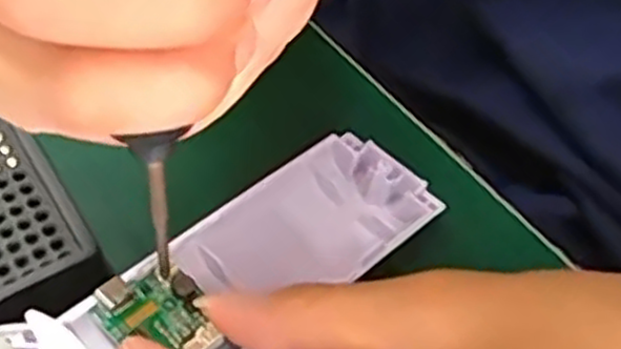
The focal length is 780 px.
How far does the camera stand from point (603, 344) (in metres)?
0.160

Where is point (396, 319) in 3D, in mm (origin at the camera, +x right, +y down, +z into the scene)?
(19, 32, 174)

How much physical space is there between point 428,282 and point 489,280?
1.3 centimetres

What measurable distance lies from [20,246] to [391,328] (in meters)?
0.117

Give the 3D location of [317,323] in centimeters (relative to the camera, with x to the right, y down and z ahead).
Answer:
(0.2, 3.5, 18.1)

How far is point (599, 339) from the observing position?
161 millimetres

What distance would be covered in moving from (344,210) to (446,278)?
0.078 metres

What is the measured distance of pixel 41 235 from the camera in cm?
22.8

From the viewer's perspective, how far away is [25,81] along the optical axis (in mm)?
130

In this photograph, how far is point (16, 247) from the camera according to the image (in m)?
0.225

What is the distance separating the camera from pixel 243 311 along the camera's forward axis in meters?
0.194

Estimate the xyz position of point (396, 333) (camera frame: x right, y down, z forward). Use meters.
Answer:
(0.018, 0.035, 0.172)

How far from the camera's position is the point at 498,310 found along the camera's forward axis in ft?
0.555

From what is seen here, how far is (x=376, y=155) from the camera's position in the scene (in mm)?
254

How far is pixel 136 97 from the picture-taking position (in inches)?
5.26
